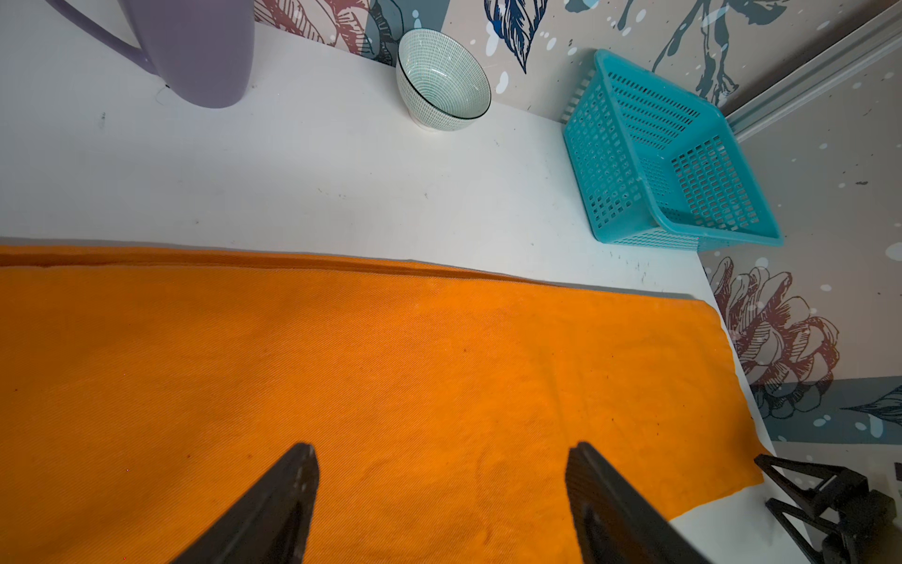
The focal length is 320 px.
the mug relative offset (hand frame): 6.9 inches to the left / 4.8 inches up / 7.9 inches forward
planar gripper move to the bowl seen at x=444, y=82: 0.0 inches to the left / 4.3 inches up
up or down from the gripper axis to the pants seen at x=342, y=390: Down
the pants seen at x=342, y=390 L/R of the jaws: Left
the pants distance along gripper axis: 4.3 inches
